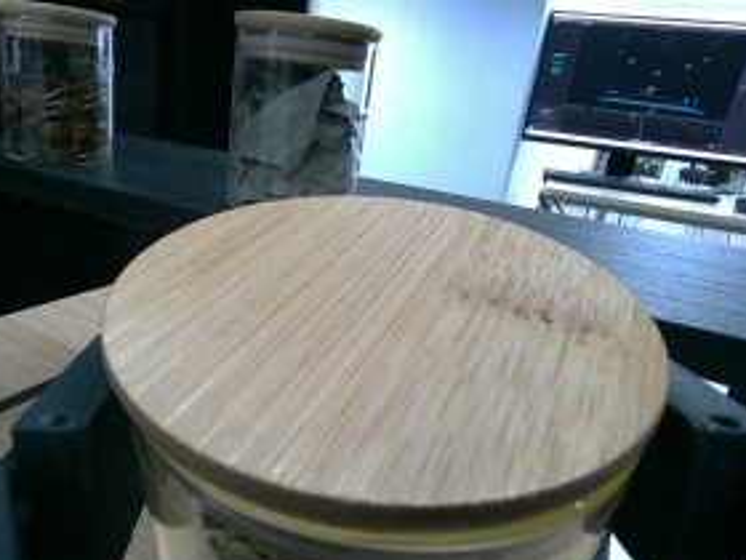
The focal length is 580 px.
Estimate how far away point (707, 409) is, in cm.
7.1
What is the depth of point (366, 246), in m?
0.09
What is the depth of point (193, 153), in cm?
46.0
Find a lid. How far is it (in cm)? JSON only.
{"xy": [390, 374], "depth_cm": 6.4}
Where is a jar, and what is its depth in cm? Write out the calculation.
Position in the image: (302, 54)
Endpoints: (233, 106), (366, 113)
Apparent span = sqrt((366 - 233)**2 + (113 - 106)**2) = 133 px
True span ~ 6.1 cm
Depth = focal length * true span / apparent span = 580 * 6.1 / 133 = 26.6 cm
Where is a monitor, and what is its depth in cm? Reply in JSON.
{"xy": [656, 86], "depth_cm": 161.1}
